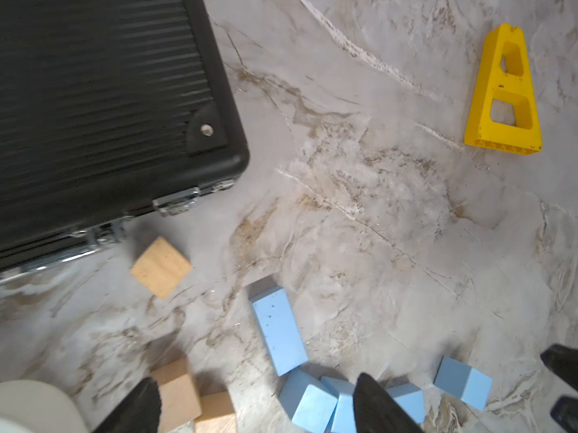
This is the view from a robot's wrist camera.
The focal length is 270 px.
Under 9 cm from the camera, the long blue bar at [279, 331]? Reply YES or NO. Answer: NO.
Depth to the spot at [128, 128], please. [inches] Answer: 5.6
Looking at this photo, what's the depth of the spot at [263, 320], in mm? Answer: 209
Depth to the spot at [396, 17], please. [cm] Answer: 30.2
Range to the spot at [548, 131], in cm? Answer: 38.0
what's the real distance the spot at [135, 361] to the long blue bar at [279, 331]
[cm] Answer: 11.1
